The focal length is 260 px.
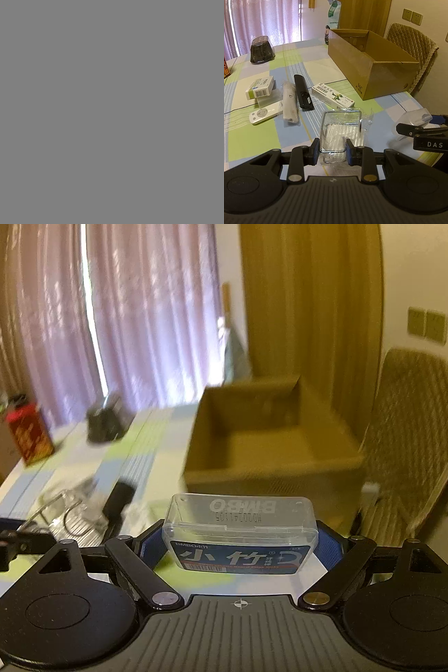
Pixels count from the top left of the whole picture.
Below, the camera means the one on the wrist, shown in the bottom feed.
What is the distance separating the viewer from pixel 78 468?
1.842 feet

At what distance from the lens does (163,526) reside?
0.377 ft

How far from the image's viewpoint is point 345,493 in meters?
0.27

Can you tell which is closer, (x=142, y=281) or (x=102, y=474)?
(x=102, y=474)

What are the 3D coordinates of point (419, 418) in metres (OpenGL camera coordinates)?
(0.540, 0.090, -0.563)

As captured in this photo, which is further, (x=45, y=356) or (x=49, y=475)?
(x=45, y=356)

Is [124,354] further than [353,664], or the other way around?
[124,354]

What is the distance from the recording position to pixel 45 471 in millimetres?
567

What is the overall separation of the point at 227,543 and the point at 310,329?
0.80 meters

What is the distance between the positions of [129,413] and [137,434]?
0.379 feet

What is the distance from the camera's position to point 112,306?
1.31 m

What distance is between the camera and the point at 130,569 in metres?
0.07

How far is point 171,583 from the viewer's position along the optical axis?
0.969 feet

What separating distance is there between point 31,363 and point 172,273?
3.644 ft

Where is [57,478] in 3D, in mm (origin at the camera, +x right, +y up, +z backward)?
(-412, -67, -536)

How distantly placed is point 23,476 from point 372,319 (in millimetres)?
1206

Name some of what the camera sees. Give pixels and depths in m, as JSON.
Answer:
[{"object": "quilted tan chair", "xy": [423, 438], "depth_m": 0.549}, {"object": "blue label", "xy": [241, 559], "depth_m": 0.117}, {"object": "wooden door", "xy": [310, 310], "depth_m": 0.693}]

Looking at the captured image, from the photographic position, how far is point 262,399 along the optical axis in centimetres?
55.8
